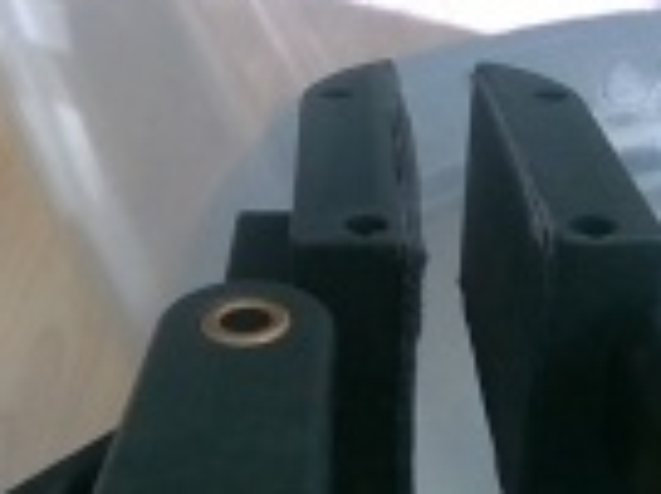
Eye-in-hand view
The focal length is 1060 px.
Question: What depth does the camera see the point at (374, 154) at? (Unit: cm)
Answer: 9.2 centimetres

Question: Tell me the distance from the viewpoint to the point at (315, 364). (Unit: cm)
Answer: 6.9 centimetres

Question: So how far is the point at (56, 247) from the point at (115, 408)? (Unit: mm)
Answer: 87 millimetres

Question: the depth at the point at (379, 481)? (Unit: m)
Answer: 0.087 metres

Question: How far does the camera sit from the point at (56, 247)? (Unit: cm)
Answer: 47.9 centimetres

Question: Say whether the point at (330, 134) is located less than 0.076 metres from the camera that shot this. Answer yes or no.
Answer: no

